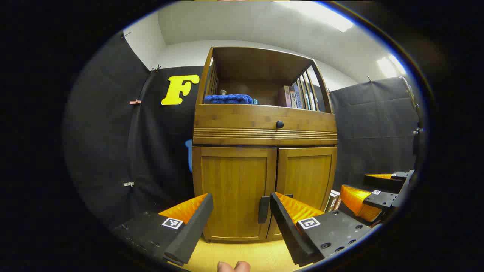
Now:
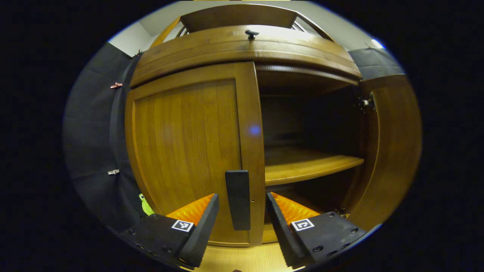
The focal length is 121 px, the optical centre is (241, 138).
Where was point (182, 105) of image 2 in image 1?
[241, 162]
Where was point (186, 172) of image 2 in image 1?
[238, 193]
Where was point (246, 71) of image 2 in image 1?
[273, 148]
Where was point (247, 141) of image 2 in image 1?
[269, 180]
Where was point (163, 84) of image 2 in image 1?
[228, 148]
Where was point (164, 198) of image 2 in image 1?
[216, 209]
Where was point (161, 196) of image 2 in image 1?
[214, 207]
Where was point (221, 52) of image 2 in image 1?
[261, 134]
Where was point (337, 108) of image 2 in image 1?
hidden
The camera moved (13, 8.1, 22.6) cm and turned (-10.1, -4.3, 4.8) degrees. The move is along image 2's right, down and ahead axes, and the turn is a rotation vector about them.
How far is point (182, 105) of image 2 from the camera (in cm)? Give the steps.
Same point in image 1: (241, 162)
Lens distortion: too large to triangulate
Depth by eye ~ 17.3 cm
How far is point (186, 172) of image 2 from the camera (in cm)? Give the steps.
Same point in image 1: (238, 193)
Lens distortion: too large to triangulate
Depth by eye ~ 18.6 cm
